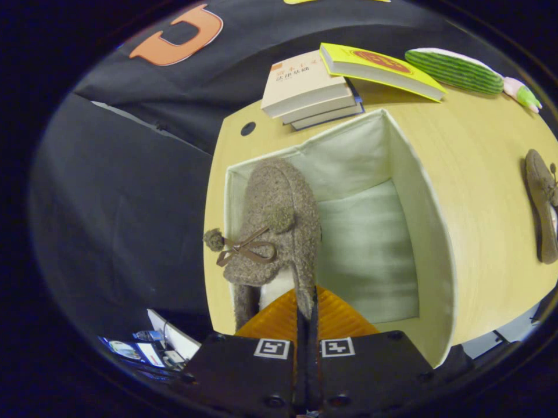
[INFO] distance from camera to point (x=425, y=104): 0.259 meters
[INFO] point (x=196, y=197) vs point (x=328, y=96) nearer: point (x=328, y=96)
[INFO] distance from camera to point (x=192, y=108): 0.563 meters
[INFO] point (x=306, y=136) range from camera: 0.389 meters
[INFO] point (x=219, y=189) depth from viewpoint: 0.501 meters
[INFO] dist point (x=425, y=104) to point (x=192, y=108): 0.728 meters
